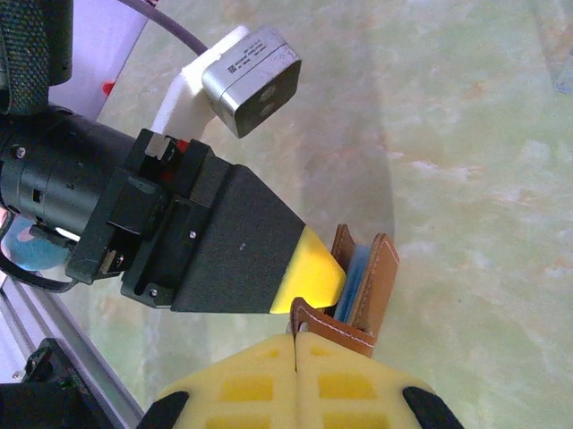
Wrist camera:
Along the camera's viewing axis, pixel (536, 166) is 18.6 centimeters out.
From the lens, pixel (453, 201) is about 20.5 centimeters away.
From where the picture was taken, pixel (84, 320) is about 38.4 centimeters away.
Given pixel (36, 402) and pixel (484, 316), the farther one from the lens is pixel (36, 402).
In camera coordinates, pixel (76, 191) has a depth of 14.1 centimeters.
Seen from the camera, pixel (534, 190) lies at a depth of 18.3 centimeters.
